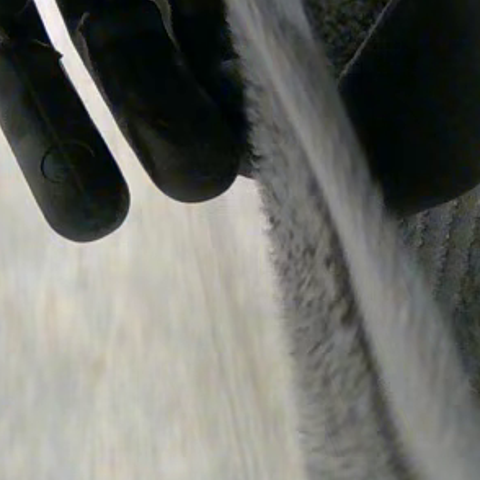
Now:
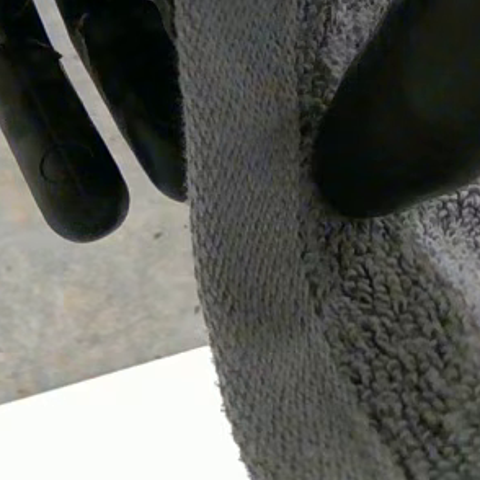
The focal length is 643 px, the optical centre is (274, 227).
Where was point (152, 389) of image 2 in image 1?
out of view
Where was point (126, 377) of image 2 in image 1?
out of view
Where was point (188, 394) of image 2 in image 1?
out of view
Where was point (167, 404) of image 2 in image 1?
out of view
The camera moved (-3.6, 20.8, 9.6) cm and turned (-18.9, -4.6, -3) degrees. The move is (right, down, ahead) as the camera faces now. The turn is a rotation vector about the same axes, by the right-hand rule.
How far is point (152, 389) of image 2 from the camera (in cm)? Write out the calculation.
In image 1: out of view, so can't triangulate
Depth ≈ 44.6 cm
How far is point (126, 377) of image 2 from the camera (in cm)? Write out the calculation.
In image 1: out of view, so can't triangulate
Depth ≈ 49.2 cm
